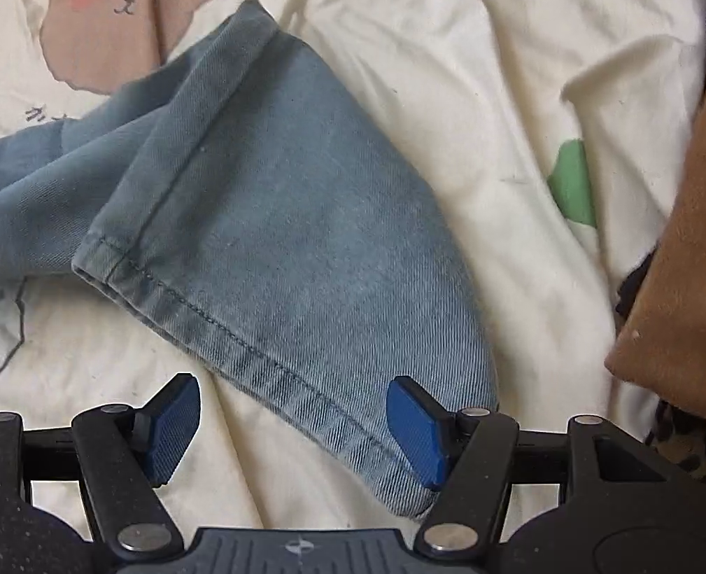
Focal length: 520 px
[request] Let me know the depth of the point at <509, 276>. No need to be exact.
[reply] around 9 inches
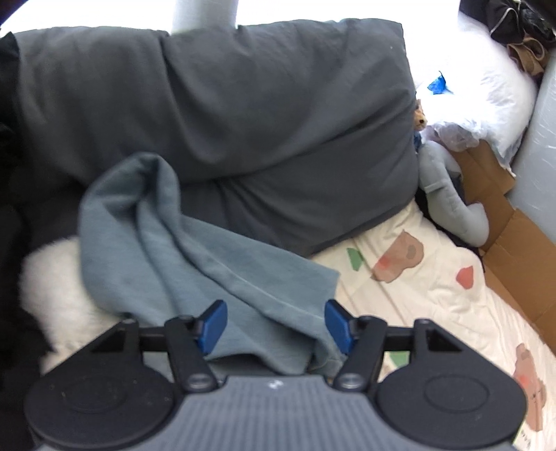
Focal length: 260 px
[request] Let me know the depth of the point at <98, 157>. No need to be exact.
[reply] around 9 inches
